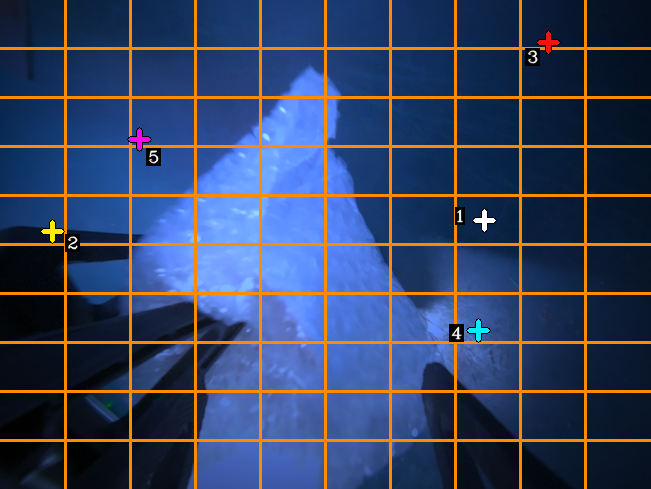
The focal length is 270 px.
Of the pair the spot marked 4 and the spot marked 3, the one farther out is the spot marked 4.
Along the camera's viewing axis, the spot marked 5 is 20 centimeters out.
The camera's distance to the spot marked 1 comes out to 13 centimeters.
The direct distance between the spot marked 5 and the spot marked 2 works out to 13 centimeters.
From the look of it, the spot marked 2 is 10 centimeters from the camera.
